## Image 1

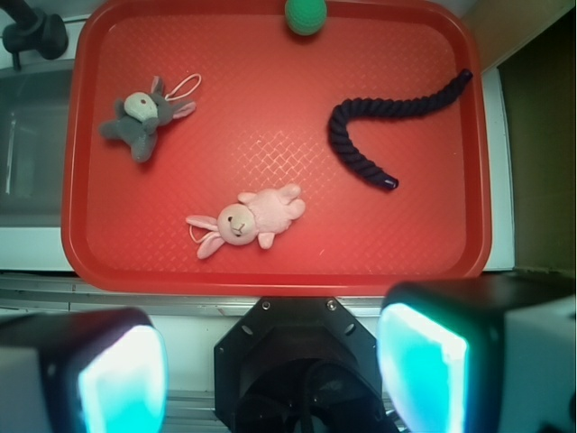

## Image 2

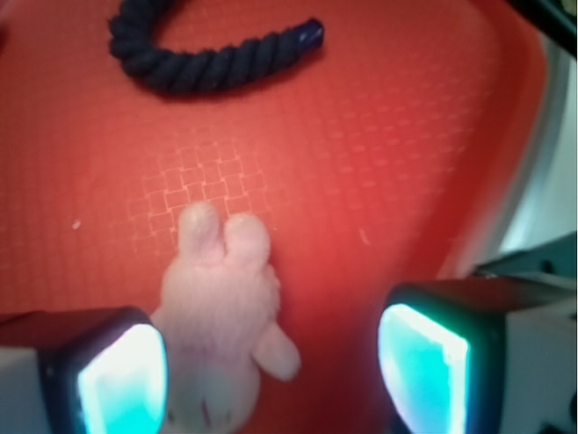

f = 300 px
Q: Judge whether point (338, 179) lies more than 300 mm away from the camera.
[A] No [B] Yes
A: [A] No
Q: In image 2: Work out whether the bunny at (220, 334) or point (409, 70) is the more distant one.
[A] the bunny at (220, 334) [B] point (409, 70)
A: [B] point (409, 70)
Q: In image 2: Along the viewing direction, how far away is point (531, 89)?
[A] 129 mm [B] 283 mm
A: [A] 129 mm
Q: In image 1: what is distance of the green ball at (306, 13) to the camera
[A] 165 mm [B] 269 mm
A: [B] 269 mm
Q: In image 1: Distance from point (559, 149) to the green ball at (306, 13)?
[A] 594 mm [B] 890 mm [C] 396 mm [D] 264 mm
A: [D] 264 mm
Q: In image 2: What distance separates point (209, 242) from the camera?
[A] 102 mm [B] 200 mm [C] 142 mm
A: [A] 102 mm
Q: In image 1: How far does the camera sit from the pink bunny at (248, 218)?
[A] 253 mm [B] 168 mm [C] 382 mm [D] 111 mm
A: [A] 253 mm
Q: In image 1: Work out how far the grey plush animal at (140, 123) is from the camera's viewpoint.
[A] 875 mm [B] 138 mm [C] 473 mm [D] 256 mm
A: [D] 256 mm
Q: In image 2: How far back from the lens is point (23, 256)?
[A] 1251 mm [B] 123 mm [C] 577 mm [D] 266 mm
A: [B] 123 mm
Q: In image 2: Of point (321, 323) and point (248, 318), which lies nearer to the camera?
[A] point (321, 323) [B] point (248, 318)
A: [B] point (248, 318)
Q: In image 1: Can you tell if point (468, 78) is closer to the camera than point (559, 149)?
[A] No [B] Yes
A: [A] No
